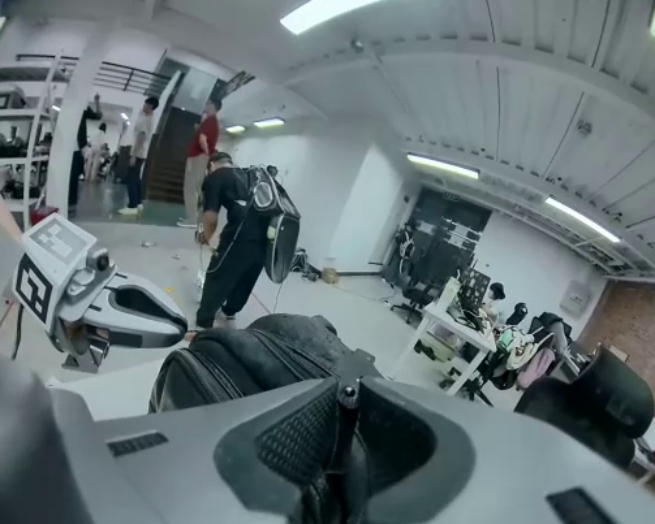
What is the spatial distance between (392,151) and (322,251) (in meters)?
2.21

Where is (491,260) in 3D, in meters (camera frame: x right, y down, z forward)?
(3.370, -0.104, 3.276)

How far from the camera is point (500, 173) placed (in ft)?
7.14

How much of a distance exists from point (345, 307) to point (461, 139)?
299.1 cm

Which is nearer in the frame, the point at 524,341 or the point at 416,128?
the point at 524,341

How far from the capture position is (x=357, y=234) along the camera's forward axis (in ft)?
11.96

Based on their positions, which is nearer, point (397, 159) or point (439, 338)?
point (439, 338)

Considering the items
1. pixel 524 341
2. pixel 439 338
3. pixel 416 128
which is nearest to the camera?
pixel 524 341

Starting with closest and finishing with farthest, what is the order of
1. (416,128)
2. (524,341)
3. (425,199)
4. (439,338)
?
(524,341) < (439,338) < (416,128) < (425,199)

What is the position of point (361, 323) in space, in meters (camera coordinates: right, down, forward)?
(0.425, 0.781, 2.398)

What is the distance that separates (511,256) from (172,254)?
580.7 centimetres

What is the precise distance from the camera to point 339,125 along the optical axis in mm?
3235

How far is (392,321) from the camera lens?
8.901ft

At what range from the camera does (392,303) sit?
3.40 meters

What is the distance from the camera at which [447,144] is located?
8.619 feet

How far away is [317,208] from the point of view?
345.1 cm

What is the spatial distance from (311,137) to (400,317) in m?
3.80

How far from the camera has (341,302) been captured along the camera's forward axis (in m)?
2.77

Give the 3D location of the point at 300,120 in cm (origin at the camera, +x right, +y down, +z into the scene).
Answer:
(-65.7, -313.4, 393.2)

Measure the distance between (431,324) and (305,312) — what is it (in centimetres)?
162.2

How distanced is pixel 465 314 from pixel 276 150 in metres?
4.93

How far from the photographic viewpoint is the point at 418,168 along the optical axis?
151.14 inches

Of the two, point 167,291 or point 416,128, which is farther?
point 416,128
